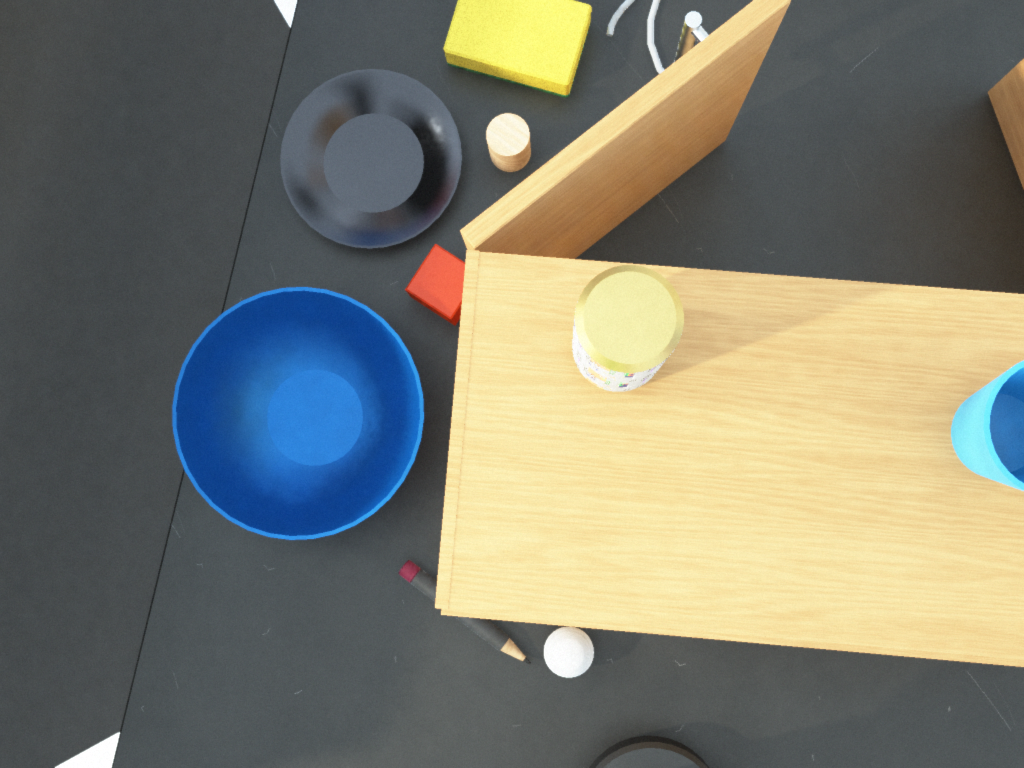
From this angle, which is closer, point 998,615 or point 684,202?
point 998,615

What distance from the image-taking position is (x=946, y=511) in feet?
2.52

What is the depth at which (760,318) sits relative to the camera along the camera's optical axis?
30.74 inches

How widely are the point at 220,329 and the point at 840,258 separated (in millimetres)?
506

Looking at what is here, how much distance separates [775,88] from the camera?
1120 millimetres

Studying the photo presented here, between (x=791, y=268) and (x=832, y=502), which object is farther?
(x=791, y=268)

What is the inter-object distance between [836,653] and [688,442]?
39.0cm

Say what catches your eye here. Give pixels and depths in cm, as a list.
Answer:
- sponge [520, 41]: 109.2 cm
- block [439, 284]: 107.2 cm

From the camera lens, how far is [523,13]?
109.4cm

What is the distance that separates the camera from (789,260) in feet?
3.64

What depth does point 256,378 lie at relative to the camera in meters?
1.11

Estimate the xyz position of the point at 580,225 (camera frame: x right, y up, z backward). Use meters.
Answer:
(0.050, 0.116, -0.983)

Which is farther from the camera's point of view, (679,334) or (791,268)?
(791,268)

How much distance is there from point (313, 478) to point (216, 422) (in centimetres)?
9.0

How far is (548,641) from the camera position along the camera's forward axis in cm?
106.4

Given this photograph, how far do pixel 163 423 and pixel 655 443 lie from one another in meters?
1.08

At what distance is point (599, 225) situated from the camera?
104.6cm

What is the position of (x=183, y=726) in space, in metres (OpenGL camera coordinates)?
(-0.268, -0.280, -1.097)
